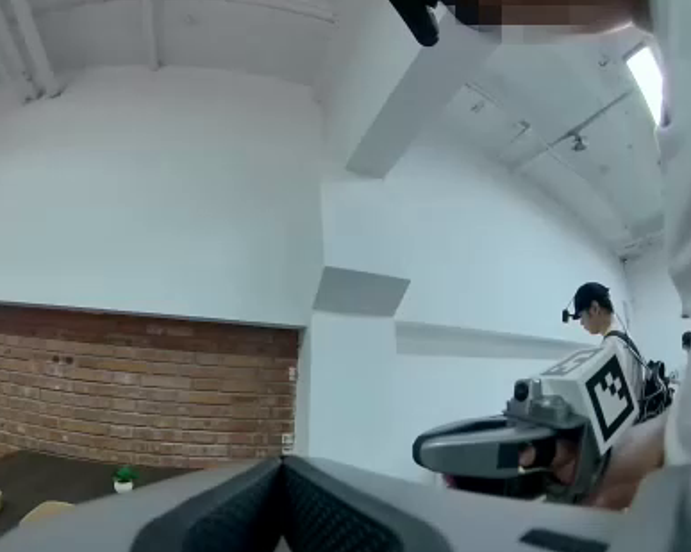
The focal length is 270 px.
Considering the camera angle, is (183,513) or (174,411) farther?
(174,411)

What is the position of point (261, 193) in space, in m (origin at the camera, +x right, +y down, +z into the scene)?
(-0.394, -0.413, 1.272)

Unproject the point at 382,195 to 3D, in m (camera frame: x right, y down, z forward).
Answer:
(0.179, -0.374, 1.291)

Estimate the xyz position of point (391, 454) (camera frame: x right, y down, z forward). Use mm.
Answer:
(237, 759, 1035)

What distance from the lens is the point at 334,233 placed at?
1.099m

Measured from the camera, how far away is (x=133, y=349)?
0.892 m

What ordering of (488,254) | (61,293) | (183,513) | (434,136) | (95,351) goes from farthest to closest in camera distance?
(434,136) → (488,254) → (95,351) → (61,293) → (183,513)

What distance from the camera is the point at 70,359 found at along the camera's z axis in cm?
73.9

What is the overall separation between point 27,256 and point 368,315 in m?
1.591

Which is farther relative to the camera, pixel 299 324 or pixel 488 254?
pixel 488 254

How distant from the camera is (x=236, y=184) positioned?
123.3 centimetres

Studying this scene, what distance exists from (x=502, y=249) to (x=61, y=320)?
2.701 m

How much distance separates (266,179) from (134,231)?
2.251ft

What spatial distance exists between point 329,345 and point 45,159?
1.752 m

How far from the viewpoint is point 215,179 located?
1.196m

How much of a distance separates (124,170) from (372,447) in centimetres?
173.1

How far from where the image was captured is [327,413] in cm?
99.0

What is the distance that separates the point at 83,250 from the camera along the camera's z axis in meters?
0.813

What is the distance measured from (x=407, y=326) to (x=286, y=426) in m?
0.769

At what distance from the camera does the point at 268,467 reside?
87 millimetres

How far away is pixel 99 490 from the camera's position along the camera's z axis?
45.5cm

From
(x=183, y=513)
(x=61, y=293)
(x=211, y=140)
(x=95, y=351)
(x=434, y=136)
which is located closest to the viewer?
(x=183, y=513)

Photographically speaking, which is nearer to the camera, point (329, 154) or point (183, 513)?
point (183, 513)
